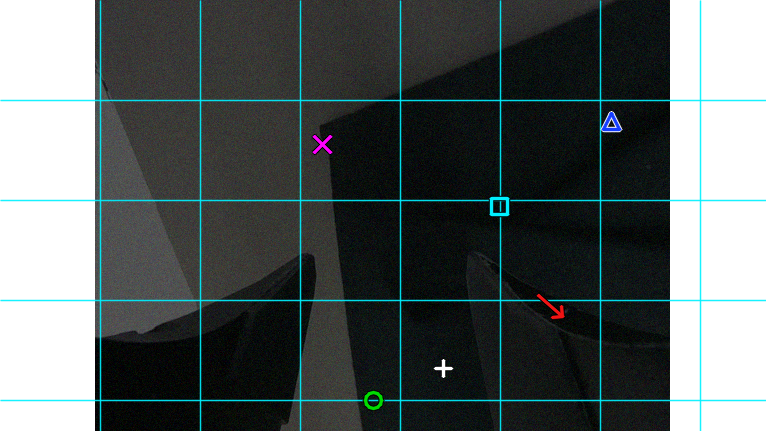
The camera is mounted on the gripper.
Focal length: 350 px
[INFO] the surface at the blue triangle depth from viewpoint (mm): 162
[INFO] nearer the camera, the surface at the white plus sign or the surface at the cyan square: surface at the cyan square
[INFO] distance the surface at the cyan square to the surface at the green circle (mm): 177
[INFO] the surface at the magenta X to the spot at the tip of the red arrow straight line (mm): 181
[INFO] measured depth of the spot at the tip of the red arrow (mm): 80
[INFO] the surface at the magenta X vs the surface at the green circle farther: surface at the green circle
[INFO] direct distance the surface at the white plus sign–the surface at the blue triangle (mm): 175
